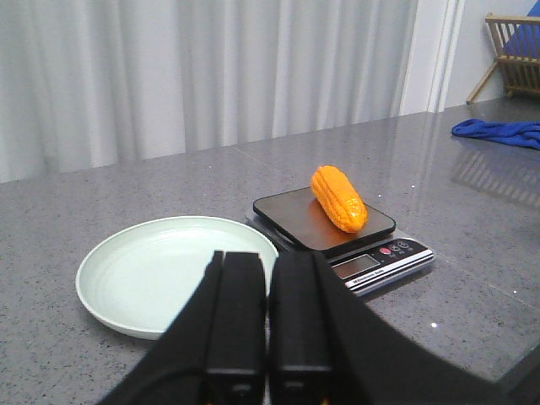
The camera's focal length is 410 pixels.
For this image, determine the depth of point (57, 294). Measure in mm. Reply in plain English.
Close to 413 mm.

Distance from point (57, 294) to the wooden rack near (515, 43)? Measure in mm. Reply in plain English.
Around 1392 mm, point to point.

Please determine whether the wooden rack near (515, 43) is closer to the camera than the blue cloth near (498, 132).
no

Tell me how far into the scene point (446, 353) sits, measured from the camera. Measure in mm. Reply in plain English.
Around 358 mm.

Point (174, 161) vs the pale green plate near (173, 272): is the first one nearer the camera?
no

